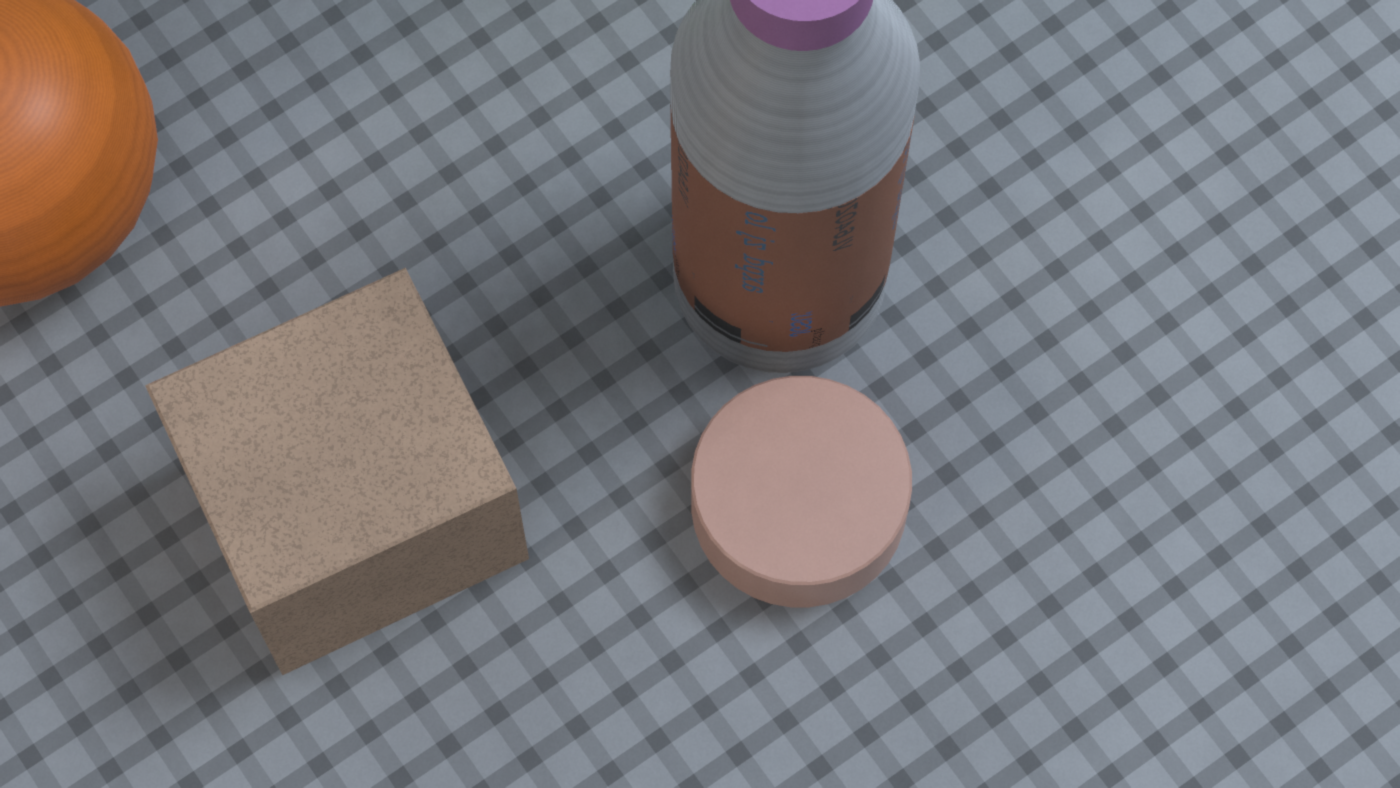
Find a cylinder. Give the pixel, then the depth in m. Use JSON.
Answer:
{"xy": [800, 491], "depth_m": 0.697}

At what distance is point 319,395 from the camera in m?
0.666

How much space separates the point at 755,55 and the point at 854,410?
0.430 feet

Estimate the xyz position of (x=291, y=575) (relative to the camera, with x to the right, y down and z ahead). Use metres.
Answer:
(-0.091, 0.040, 0.652)

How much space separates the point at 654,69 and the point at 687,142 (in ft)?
0.421

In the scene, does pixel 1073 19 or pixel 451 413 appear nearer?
pixel 451 413

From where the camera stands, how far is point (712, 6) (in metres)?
0.612

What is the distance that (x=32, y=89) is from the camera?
0.676m

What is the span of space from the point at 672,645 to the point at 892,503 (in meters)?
0.063

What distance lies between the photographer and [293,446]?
0.662 meters

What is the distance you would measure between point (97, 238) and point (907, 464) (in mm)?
200

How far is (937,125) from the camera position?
0.752 metres

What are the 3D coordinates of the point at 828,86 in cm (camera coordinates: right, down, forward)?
(2.6, -6.3, 60.2)

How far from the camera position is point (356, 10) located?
0.763m

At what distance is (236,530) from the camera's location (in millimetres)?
655

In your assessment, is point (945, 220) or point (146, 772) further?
point (945, 220)

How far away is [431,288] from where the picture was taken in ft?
2.415

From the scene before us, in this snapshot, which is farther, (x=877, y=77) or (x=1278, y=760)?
(x=1278, y=760)
